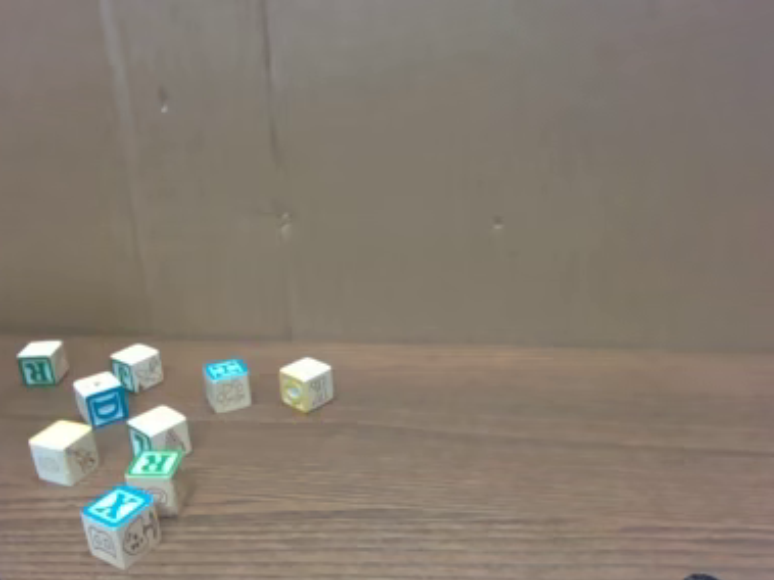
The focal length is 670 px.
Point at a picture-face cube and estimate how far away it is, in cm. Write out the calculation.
Position in the image: (64, 450)
Endpoints: (55, 422), (75, 482)
Size in pixels = sqrt((75 - 55)**2 + (482 - 422)**2) = 63 px
Physical size ~ 4.3 cm
Distance = focal length * physical size / size in pixels = 670 * 4.3 / 63 = 45.7 cm
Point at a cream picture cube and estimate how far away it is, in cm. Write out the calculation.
Position in the image: (160, 427)
Endpoints: (129, 430), (186, 430)
Size in pixels = 186 - 129 = 57 px
Physical size ~ 3.9 cm
Distance = focal length * physical size / size in pixels = 670 * 3.9 / 57 = 45.8 cm
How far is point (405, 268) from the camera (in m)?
0.61
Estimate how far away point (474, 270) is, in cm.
59.8
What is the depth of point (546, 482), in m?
0.43
